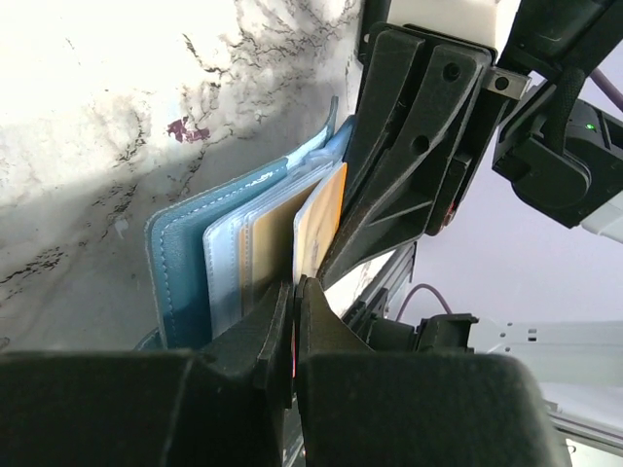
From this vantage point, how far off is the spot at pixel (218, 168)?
The depth is 188 millimetres.
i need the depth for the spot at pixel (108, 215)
The camera is 137 millimetres from the spot at pixel (108, 215).
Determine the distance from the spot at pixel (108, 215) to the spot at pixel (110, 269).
About 21 millimetres, straight-line.
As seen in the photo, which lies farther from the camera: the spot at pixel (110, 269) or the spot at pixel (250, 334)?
That's the spot at pixel (110, 269).
